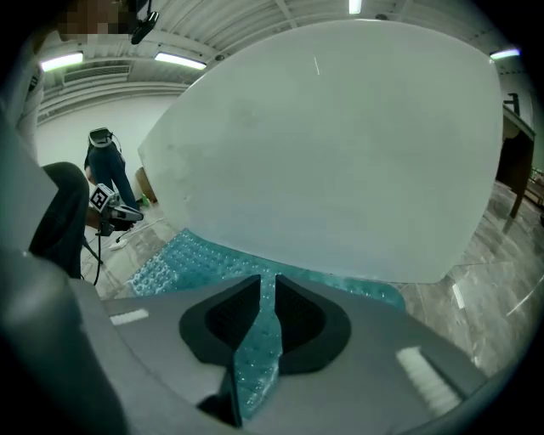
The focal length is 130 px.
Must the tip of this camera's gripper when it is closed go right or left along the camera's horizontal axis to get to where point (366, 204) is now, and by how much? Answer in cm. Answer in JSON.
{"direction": "right", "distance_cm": 19.2}

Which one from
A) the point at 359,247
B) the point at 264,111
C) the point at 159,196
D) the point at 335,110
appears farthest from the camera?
the point at 159,196

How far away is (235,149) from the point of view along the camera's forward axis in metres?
0.269

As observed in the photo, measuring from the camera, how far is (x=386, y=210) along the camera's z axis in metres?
0.198

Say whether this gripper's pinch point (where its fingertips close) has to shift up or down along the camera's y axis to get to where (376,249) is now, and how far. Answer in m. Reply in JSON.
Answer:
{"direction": "down", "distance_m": 0.032}

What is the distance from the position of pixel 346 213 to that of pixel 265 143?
0.215 metres

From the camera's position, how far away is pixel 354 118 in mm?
153

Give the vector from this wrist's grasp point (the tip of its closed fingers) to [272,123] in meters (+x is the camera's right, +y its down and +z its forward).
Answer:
(0.012, -0.218, 0.103)

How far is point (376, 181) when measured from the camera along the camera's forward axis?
0.607ft

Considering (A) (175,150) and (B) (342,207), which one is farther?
(A) (175,150)

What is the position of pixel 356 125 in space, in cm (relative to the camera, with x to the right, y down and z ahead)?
(13.7, -13.9, 15.7)

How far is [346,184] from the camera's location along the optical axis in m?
0.212

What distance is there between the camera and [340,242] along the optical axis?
278 millimetres

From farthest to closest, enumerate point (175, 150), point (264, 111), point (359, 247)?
point (175, 150) > point (359, 247) > point (264, 111)

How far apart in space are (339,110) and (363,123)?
0.140ft

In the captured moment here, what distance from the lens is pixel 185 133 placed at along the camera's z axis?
0.996ft

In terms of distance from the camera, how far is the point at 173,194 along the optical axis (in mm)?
510

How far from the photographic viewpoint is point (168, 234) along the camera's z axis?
2.251ft

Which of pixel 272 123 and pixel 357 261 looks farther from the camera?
pixel 357 261

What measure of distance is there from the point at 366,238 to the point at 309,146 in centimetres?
22.9

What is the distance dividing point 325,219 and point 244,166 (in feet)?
0.714

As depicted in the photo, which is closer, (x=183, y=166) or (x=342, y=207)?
(x=342, y=207)

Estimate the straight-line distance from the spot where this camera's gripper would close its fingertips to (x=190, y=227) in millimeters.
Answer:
621

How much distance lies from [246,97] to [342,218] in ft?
1.030

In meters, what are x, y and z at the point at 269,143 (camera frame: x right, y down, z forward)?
(0.000, -0.136, 0.233)

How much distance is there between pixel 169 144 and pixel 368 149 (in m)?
0.570

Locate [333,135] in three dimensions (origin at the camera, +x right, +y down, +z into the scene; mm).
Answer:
(106, -128, 181)
